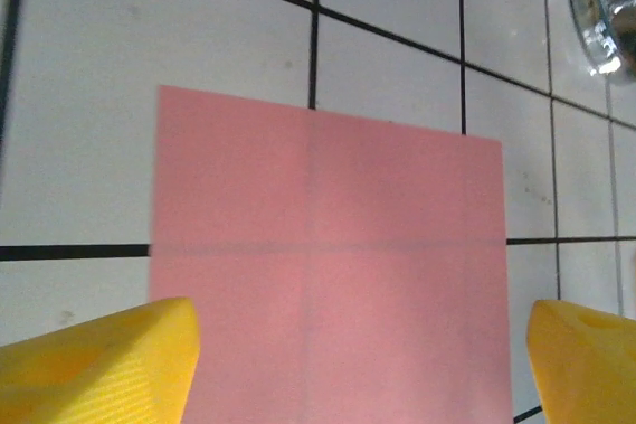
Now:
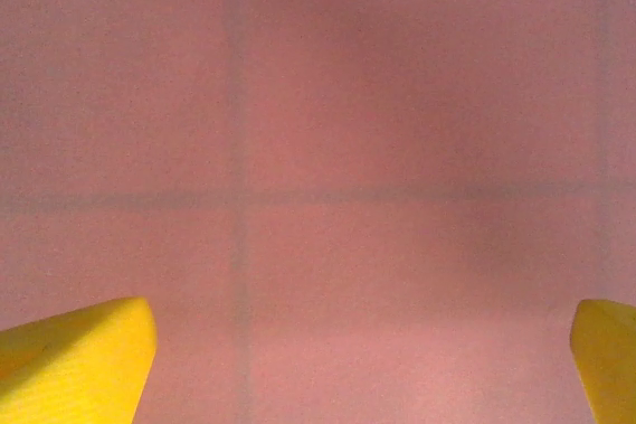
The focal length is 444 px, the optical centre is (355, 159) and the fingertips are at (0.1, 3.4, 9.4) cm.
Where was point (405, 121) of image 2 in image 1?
[386, 204]
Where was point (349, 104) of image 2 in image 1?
[363, 193]
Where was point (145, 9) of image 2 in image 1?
[268, 126]
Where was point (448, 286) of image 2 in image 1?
[403, 303]
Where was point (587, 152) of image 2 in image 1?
[459, 226]
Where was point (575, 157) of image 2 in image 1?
[454, 228]
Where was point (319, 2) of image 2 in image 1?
[351, 133]
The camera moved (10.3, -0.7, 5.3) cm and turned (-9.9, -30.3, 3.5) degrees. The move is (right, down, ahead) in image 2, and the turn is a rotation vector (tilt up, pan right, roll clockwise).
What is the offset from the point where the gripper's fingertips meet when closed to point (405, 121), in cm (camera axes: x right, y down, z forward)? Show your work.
Match in image 1: (386, 204)
Lens distortion: small
Corrected for the turn = (386, 204) rotated by (9.9, 30.3, -3.5) degrees = (659, 116)
Shift in x = 659 - 405 = 254 px
Pixels from centre = 659 - 355 = 304 px
Depth = (focal length * move right - pixels from centre * move ahead) / shift = (444 * 10.3 - 304 * 5.3) / 254 = (4573.2 - 1611.2) / 254 = 2962 / 254 = 11.7 cm
Right of the camera = (x - centre x) * depth / focal length = (405 - 355) * 11.7 / 444 = 1.3 cm
Down from the camera = (y - centre y) * depth / focal length = (121 - 159) * 11.7 / 444 = -1.0 cm
Offset = (right, down, depth) - fingertips = (1.3, -1.0, 11.7) - (0.1, 3.4, 9.4) = (1.2, -4.4, 2.3) cm
Is that point where the fingertips would close? no
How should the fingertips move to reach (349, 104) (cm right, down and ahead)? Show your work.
Match in image 1: (363, 193)
Lens distortion: small
Corrected for the turn = (363, 193) rotated by (9.9, 30.3, -3.5) degrees = (626, 104)
Shift in x = 626 - 349 = 277 px
Pixels from centre = 626 - 355 = 271 px
Depth = (focal length * move right - pixels from centre * move ahead) / shift = (444 * 10.3 - 271 * 5.3) / 277 = (4573.2 - 1436.3) / 277 = 3136.9 / 277 = 11.3 cm
Right of the camera = (x - centre x) * depth / focal length = (349 - 355) * 11.3 / 444 = -0.2 cm
Down from the camera = (y - centre y) * depth / focal length = (104 - 159) * 11.3 / 444 = -1.4 cm
Offset = (right, down, depth) - fingertips = (-0.2, -1.4, 11.3) - (0.1, 3.4, 9.4) = (-0.3, -4.8, 1.9) cm
Is that point where the fingertips would close? no
